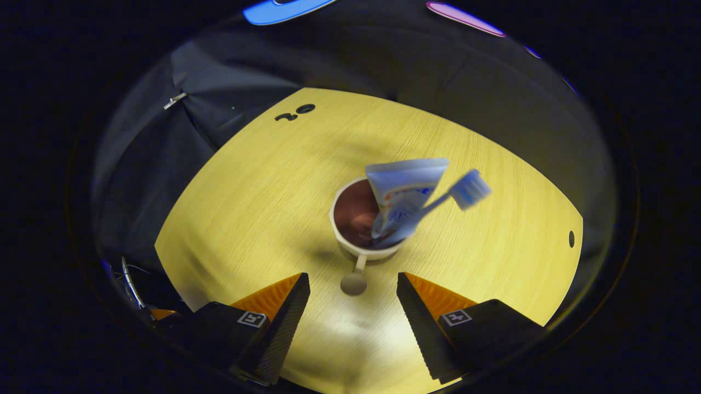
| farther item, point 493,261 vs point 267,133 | point 267,133 |
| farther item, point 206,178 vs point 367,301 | point 206,178 |
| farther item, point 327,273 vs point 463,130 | point 463,130 |
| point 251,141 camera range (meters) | 0.363 |
